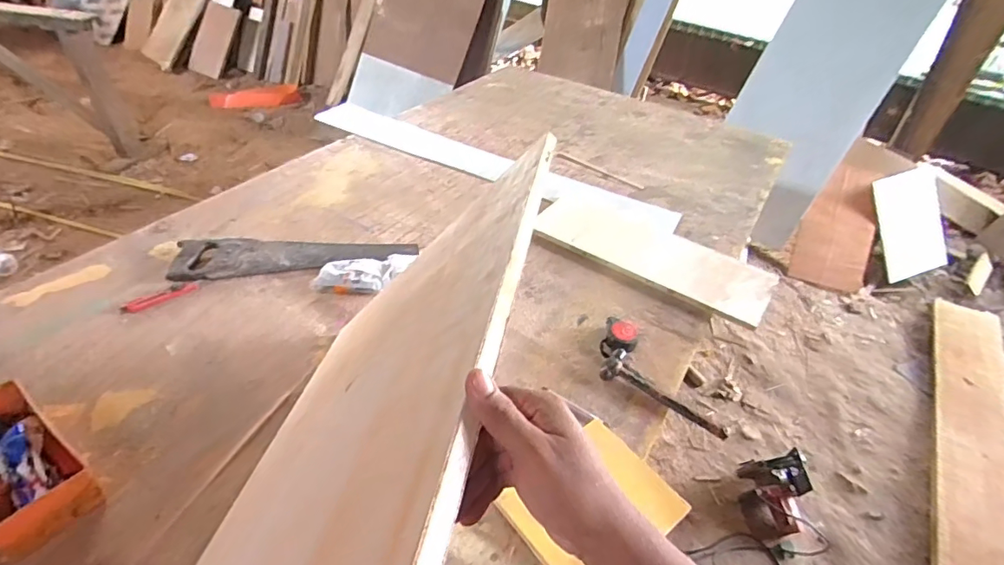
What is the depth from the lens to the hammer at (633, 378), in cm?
95.3
